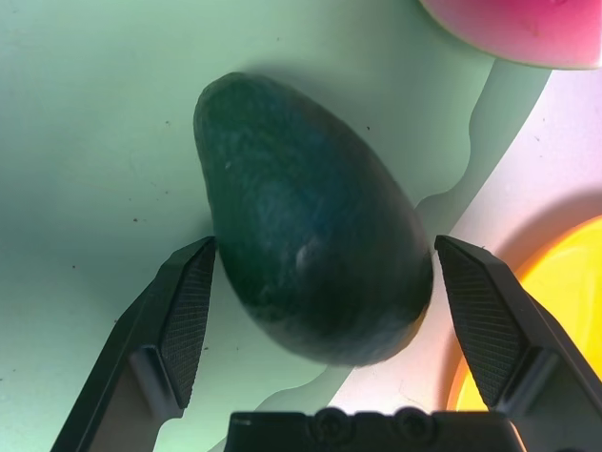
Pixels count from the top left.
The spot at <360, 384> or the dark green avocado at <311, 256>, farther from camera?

The spot at <360, 384>

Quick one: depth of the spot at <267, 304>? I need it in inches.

4.2 inches

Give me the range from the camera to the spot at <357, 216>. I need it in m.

0.100 meters

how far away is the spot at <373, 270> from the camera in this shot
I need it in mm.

100 millimeters

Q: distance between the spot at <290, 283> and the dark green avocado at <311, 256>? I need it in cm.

1.0 centimeters

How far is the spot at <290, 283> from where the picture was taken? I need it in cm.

10.1 centimeters

